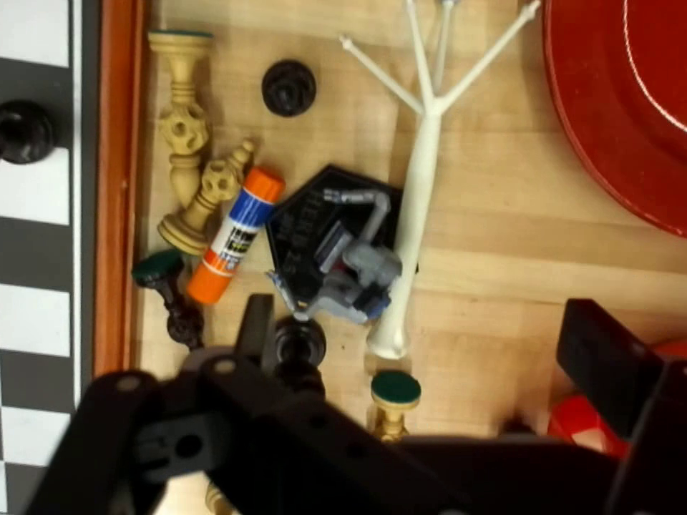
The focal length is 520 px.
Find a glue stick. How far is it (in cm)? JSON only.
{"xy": [235, 236], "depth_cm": 27.6}
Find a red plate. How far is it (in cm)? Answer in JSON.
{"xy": [653, 157], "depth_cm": 27.5}
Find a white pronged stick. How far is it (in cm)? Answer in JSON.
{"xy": [417, 207], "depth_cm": 26.2}
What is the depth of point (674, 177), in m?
0.277
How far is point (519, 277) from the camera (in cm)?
31.0
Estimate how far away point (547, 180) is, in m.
0.292
